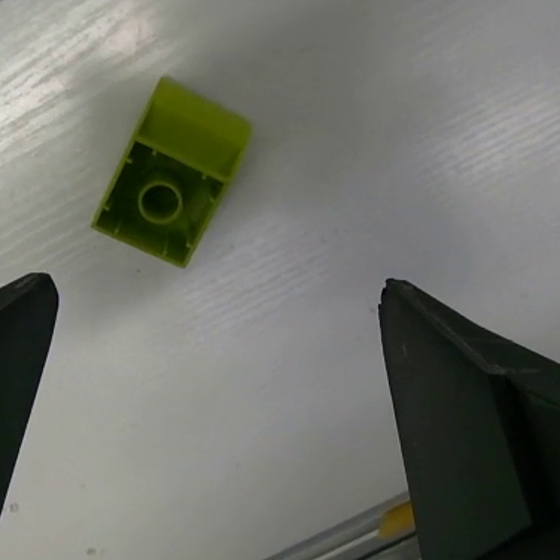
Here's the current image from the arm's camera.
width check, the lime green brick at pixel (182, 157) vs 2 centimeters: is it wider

Yes.

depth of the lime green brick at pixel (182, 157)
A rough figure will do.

About 17 centimeters from the camera.

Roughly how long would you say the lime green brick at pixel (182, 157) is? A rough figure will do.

Looks like 5 centimeters.

